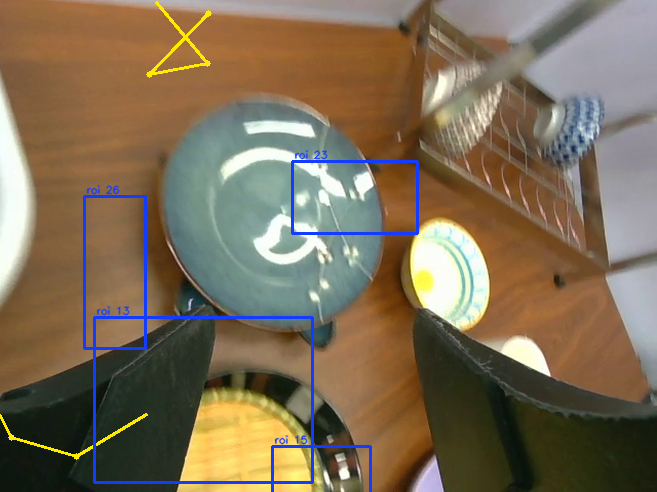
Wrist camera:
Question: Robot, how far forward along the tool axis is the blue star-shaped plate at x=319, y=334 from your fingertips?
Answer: I'd say 0.105 meters.

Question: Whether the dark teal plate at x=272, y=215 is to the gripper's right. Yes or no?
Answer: No

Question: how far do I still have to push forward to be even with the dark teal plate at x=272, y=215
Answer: 0.188 meters more.

